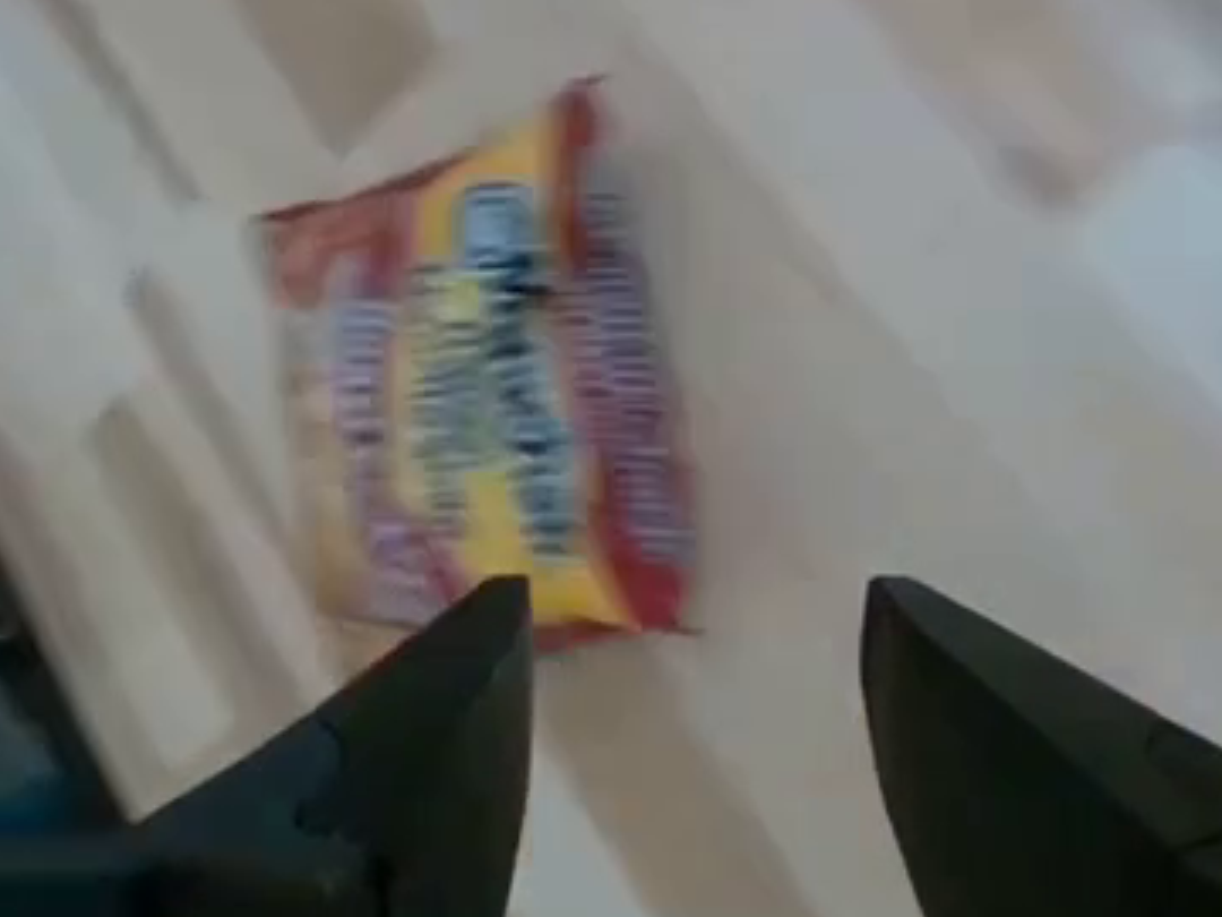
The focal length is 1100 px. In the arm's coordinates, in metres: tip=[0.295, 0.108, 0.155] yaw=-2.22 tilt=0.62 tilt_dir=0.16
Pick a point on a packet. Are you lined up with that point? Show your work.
Packet: pixel (480, 405)
Where the gripper would land if lowered vertically: (967, 550)
Gap right in the image: about -0.098 m
Gap up in the image: about 0.032 m
Image right, in the arm's axes = (cos(yaw), sin(yaw)) = (cos(-2.22), sin(-2.22)) = (-0.605, -0.797)
Image up, in the arm's axes = (-sin(yaw), cos(yaw)) = (0.797, -0.605)
Move = gap right * image right + gap up * image up = -0.098 * (-0.605, -0.797) + 0.032 * (0.797, -0.605) = (0.085, 0.059) m
Target = tip + move = (0.295, 0.108) + (0.085, 0.059) = (0.380, 0.167) m
Length of the move = sqrt(0.085^2 + 0.059^2) = 0.103 m
Lined up (within 0.02 m)? 0.103 >= 0.02, so no
